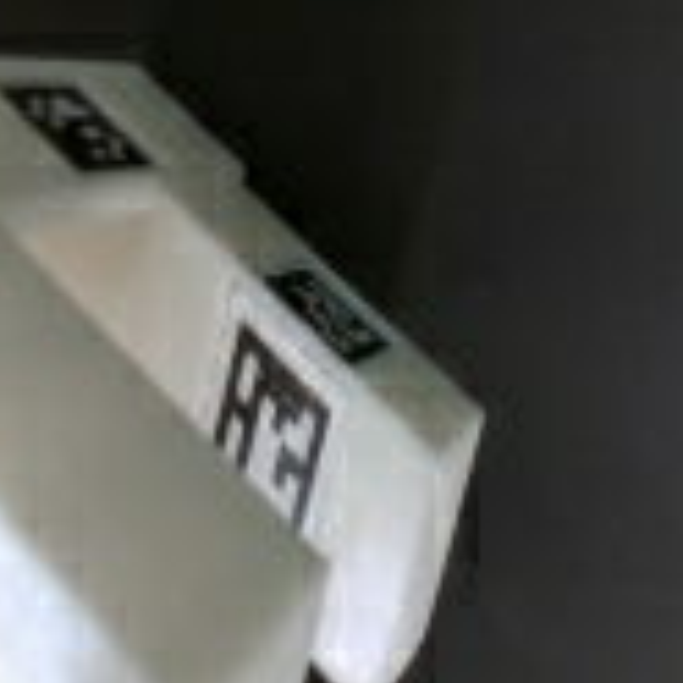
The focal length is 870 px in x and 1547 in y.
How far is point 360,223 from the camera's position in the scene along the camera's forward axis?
200mm

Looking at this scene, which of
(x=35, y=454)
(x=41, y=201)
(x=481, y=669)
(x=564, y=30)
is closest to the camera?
(x=35, y=454)

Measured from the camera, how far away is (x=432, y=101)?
7.61 inches

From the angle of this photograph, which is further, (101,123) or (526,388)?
(526,388)

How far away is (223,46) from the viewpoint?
7.77 inches

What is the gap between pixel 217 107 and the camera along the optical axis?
0.20 metres

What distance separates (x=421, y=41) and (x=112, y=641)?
12.5 centimetres

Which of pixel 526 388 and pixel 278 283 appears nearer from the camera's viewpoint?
pixel 278 283

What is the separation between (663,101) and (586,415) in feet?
0.14

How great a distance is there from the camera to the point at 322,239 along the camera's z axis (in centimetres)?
20.1

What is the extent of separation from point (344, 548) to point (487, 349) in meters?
0.06

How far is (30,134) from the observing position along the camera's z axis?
0.15 m

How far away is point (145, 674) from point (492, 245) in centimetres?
12.7

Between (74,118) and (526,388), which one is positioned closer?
(74,118)

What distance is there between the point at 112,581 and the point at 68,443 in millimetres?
15

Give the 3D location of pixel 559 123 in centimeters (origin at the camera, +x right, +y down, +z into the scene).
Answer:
(4.8, -2.7, 19.1)

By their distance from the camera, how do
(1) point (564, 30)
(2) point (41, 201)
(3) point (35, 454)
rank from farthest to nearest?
(1) point (564, 30), (2) point (41, 201), (3) point (35, 454)

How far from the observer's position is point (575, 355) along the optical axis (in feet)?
0.65

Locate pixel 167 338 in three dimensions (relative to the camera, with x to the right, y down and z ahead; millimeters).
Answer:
(-32, 0, 165)

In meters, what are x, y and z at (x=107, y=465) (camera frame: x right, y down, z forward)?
(-0.027, 0.008, 0.102)

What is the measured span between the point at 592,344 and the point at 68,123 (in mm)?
115

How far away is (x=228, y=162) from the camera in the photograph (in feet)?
0.63

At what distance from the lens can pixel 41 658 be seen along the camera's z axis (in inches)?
3.50
